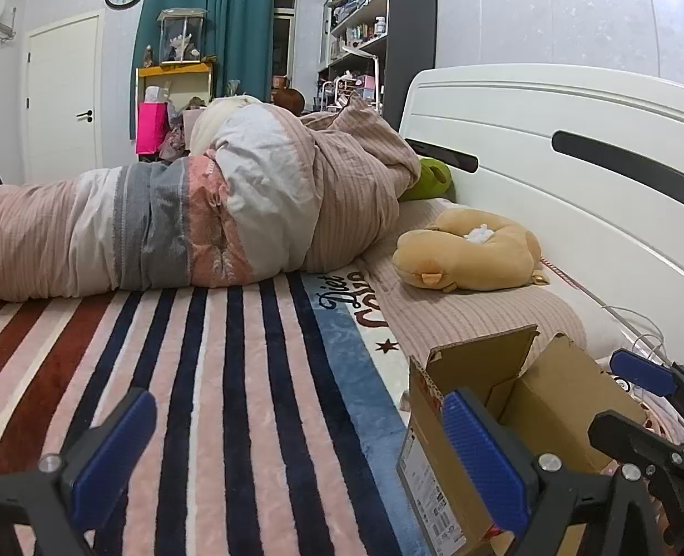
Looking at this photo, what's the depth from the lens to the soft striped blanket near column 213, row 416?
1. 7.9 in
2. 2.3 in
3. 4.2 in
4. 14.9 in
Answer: 4
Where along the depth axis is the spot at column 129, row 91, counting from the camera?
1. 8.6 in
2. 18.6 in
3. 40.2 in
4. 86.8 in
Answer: 4
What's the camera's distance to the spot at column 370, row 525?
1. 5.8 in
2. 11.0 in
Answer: 2
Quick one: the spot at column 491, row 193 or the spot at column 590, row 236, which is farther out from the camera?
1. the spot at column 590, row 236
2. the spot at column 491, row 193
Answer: 2
